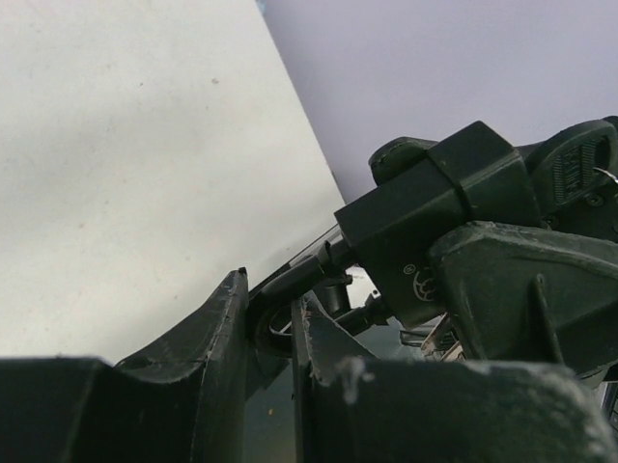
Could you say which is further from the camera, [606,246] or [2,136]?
[2,136]

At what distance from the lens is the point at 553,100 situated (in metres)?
0.642

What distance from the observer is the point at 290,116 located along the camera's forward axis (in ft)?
2.568

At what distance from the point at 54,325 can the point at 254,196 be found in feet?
1.143

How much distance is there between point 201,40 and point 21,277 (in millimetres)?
447

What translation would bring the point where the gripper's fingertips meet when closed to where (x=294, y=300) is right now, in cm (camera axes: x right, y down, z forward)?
(0.9, 0.0, -3.4)

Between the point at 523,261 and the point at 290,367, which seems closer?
the point at 290,367

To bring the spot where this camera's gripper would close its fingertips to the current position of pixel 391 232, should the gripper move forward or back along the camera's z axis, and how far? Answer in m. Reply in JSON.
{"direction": "back", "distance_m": 0.026}

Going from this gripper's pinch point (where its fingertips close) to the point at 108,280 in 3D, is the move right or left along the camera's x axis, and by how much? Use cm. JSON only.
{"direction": "left", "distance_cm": 23.1}

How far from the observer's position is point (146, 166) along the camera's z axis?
0.555 meters

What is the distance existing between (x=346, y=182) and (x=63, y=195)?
0.565 m

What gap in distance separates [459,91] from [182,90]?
447mm

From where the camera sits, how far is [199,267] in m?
0.588

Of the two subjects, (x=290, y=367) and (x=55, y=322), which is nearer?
(x=290, y=367)

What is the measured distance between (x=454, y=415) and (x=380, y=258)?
0.094 m

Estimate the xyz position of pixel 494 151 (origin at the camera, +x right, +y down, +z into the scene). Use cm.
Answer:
(5.4, -2.3, 12.5)

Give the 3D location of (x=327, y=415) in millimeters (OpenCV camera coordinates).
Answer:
(1, 14, 31)

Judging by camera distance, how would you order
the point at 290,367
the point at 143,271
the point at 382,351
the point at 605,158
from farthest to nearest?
1. the point at 382,351
2. the point at 143,271
3. the point at 605,158
4. the point at 290,367

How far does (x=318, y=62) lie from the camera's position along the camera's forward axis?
81.9cm

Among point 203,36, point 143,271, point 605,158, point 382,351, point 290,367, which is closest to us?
point 290,367

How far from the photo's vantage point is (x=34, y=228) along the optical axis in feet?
1.459

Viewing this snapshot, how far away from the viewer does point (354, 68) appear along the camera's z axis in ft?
2.577

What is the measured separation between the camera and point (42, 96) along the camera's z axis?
474 mm

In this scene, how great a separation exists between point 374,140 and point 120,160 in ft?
1.587

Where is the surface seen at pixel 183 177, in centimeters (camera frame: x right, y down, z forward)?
(-18.1, -7.8, 59.6)

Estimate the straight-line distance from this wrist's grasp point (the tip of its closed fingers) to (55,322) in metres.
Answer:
0.406

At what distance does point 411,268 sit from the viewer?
128mm
